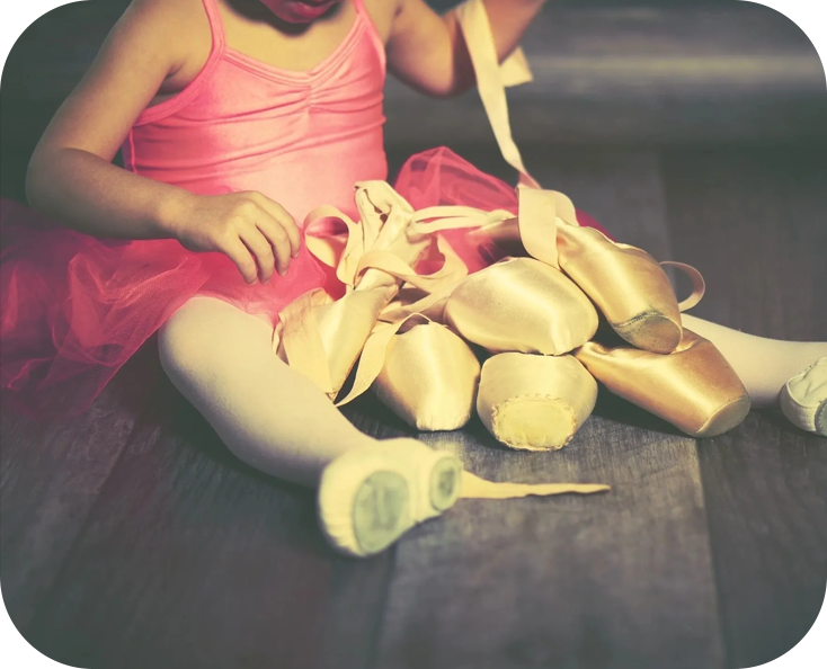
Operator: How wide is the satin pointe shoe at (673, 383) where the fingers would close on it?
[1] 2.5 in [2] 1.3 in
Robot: 1
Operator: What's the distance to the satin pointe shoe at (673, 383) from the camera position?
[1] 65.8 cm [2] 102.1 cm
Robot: 2
